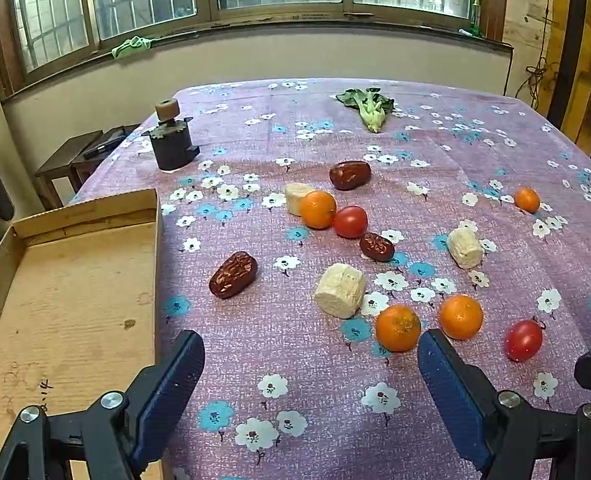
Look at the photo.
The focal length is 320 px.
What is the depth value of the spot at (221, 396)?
about 19.4 cm
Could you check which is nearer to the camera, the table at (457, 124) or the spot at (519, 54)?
the table at (457, 124)
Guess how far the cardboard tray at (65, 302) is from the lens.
about 24.3 cm
